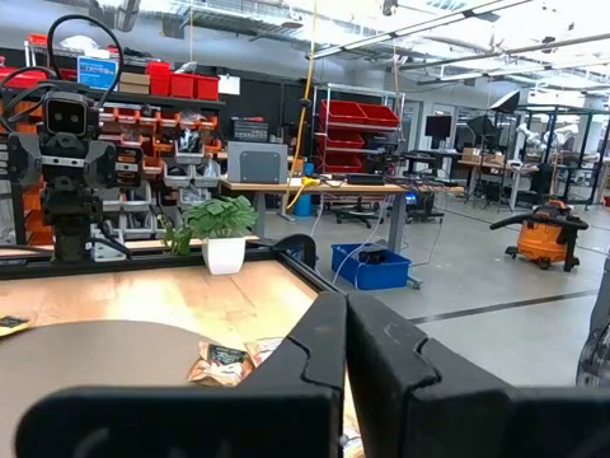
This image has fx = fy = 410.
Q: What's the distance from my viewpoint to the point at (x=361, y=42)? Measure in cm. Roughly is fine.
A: approx. 500 cm
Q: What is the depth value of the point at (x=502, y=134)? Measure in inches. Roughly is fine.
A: approx. 210 in
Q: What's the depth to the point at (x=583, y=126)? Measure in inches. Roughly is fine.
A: approx. 204 in
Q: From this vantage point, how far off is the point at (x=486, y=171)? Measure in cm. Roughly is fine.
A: approx. 551 cm
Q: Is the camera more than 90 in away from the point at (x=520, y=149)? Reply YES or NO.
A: YES
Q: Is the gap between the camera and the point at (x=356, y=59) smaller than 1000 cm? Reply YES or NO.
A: YES
